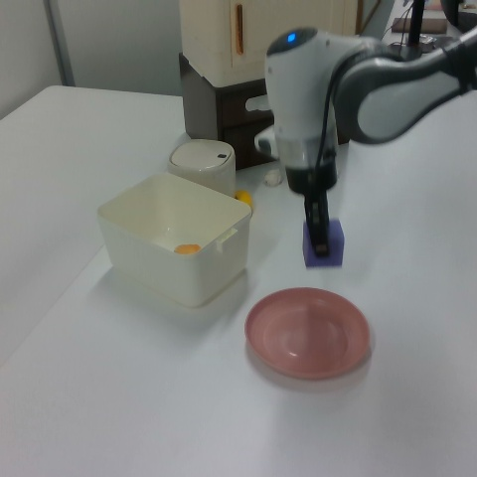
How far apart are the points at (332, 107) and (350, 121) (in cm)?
10.5
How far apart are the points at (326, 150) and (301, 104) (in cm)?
8.3
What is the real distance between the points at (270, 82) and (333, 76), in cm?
8.2
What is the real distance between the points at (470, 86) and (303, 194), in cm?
27.1
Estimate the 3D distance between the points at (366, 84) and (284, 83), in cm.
11.9
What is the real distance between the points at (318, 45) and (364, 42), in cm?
6.9
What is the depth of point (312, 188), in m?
0.890
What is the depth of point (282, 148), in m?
0.866
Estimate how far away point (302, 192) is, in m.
0.899
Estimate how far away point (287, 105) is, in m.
0.813
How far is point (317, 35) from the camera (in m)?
0.780
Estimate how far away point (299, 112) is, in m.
0.815
